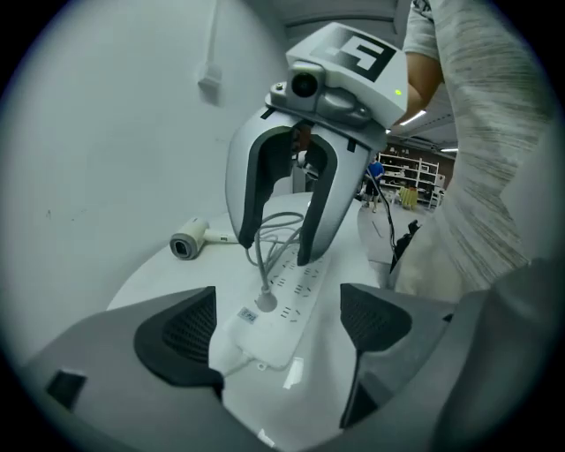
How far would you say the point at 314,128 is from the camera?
0.103 metres

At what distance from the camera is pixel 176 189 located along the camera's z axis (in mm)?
352

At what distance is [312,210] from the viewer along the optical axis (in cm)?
9.9

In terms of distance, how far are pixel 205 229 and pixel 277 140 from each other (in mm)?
318

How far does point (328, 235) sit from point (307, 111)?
0.115 metres

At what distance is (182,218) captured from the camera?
0.387 meters

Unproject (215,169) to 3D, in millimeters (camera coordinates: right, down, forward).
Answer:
(-271, -224, 483)

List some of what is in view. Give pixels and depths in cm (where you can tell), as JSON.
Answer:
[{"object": "cord", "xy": [281, 229]}, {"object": "plug", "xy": [266, 303], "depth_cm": 17.0}, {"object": "power strip", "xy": [284, 296], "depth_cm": 19.4}, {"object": "hair dryer", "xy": [190, 241], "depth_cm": 26.6}]

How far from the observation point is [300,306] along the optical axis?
0.177m

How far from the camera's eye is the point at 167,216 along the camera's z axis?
0.337 meters

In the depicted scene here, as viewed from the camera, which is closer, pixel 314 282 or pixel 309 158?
pixel 309 158

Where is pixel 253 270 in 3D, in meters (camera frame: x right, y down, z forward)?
(-0.060, 0.093, 0.262)

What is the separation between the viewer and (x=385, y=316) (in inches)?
1.34

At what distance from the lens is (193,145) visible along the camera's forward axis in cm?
37.0

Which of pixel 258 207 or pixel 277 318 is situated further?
pixel 277 318

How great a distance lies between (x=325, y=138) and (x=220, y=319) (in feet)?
0.855

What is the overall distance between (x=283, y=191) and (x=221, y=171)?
0.637 metres

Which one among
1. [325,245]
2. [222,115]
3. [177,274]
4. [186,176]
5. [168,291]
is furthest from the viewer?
[222,115]
